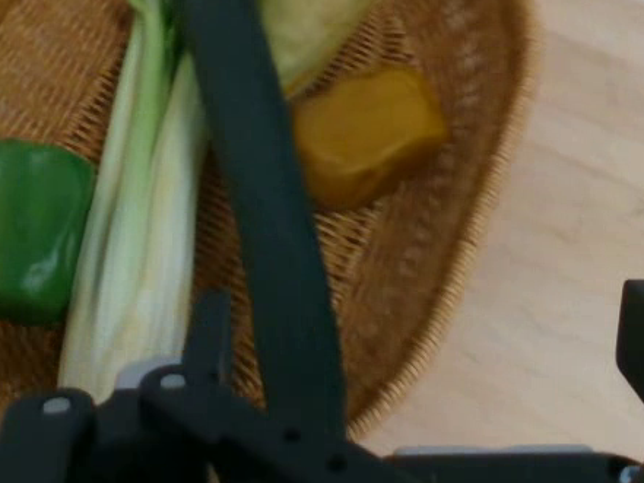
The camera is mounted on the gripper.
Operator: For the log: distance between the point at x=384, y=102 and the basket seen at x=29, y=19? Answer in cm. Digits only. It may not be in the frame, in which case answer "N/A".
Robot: 18.8
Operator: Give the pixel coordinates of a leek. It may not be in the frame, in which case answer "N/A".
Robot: x=139, y=256
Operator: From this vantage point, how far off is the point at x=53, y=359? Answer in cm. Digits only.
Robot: 42.5
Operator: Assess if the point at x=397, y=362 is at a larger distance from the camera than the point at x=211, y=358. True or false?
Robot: True.
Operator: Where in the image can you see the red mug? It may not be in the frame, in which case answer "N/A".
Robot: N/A
